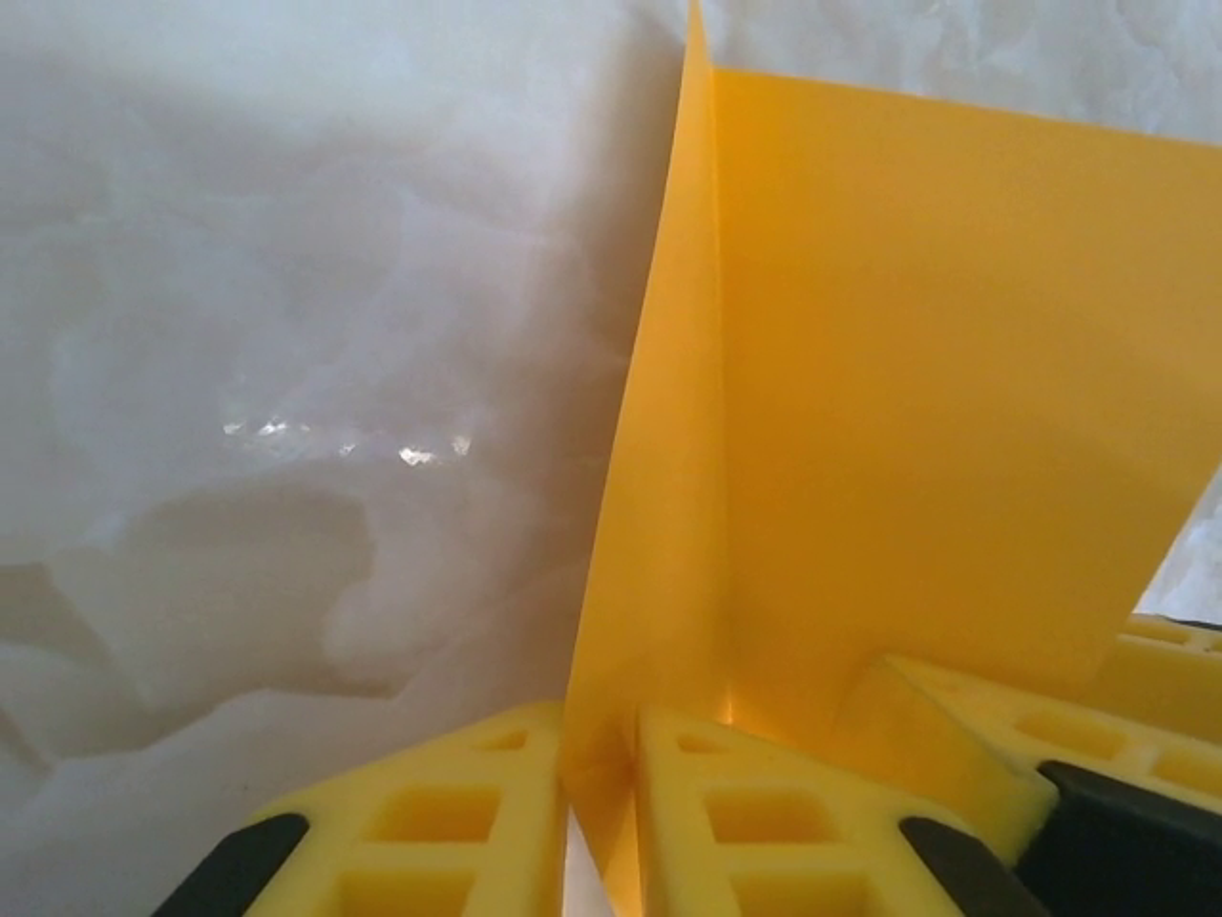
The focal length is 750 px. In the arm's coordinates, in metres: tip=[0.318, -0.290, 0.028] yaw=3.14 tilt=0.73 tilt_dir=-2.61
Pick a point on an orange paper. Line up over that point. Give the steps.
Orange paper: at (917, 384)
Where the gripper would land: (605, 739)
Gap right in the image ≈ 0.042 m
Gap up in the image ≈ 0.044 m
Image right, in the arm's axes = (cos(yaw), sin(yaw)) = (cos(3.14), sin(3.14)) = (-1.000, 0.002)
Image up, in the arm's axes = (-sin(yaw), cos(yaw)) = (-0.002, -1.000)
Move = gap right * image right + gap up * image up = 0.042 * (-1.000, 0.002) + 0.044 * (-0.002, -1.000) = (-0.042, -0.044) m
New position = tip + move = (0.318, -0.290) + (-0.042, -0.044) = (0.276, -0.334) m
Distance to move = sqrt((-0.042)^2 + (-0.044)^2) = 0.061 m
Lined up already (within 0.02 m)? 0.061 >= 0.02, so no
